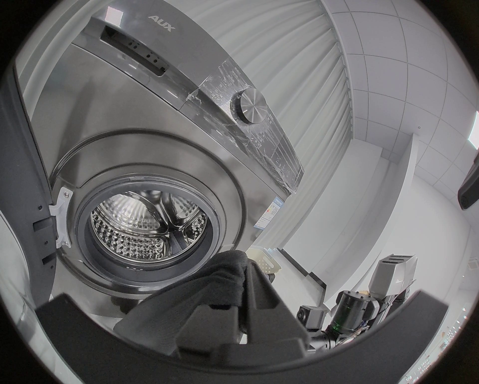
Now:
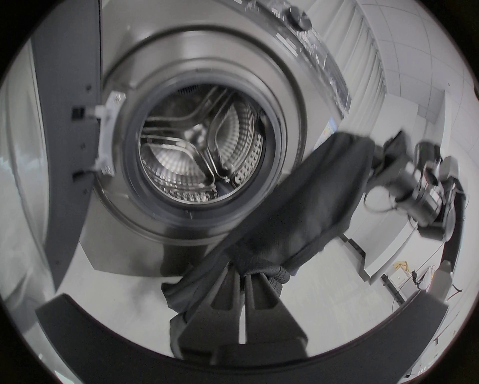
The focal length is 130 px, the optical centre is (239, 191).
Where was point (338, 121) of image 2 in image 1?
[285, 197]
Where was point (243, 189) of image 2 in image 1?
[187, 254]
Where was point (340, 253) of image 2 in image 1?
[300, 288]
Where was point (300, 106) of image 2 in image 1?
[240, 196]
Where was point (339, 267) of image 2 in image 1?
[296, 304]
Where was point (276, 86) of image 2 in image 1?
[214, 183]
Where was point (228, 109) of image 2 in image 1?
hidden
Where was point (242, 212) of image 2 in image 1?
[183, 276]
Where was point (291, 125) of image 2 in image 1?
[229, 212]
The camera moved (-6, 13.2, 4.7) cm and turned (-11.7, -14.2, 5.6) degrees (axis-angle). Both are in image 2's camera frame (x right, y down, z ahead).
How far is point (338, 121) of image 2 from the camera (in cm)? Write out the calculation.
In image 1: (285, 197)
Lens distortion: too large to triangulate
Depth ≈ 29.6 cm
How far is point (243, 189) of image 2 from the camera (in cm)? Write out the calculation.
In image 1: (187, 254)
Lens distortion: too large to triangulate
Depth ≈ 38.0 cm
